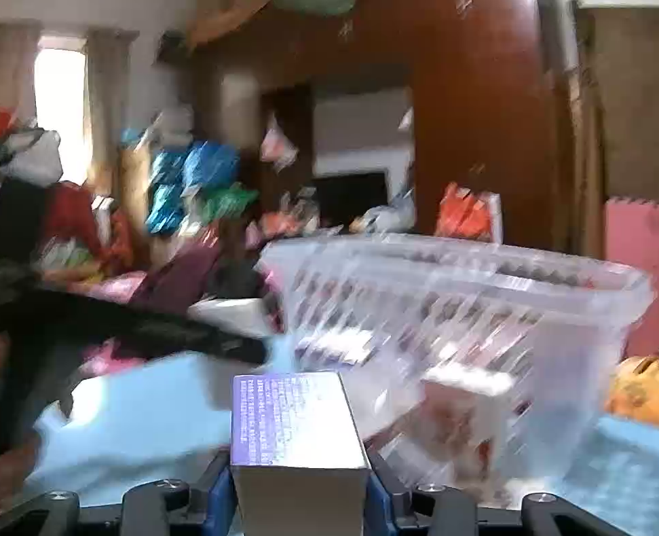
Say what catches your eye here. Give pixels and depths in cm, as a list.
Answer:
- purple-topped carton (299, 433): 12.9 cm

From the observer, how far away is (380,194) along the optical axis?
3.209 meters

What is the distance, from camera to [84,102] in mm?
3535

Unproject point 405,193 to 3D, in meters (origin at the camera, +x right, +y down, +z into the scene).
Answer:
(0.483, -0.477, 3.189)

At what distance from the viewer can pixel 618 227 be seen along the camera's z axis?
8.023 feet

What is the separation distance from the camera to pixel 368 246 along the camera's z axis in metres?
0.515

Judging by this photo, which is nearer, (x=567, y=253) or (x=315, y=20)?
(x=567, y=253)

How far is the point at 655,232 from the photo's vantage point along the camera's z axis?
2.325 m

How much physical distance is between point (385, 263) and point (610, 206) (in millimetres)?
2661

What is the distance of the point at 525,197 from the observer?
238.3 cm

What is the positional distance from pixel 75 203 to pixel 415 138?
2.214m

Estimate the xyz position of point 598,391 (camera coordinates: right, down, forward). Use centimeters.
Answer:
(17.5, 7.3, 28.7)

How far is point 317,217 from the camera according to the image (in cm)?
346.3

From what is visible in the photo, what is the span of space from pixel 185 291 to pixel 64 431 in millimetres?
1073

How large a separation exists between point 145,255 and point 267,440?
3.797 metres

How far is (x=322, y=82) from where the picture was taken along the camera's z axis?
322.1 cm

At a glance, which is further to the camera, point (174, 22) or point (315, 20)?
point (174, 22)

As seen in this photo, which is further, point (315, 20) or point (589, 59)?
point (315, 20)
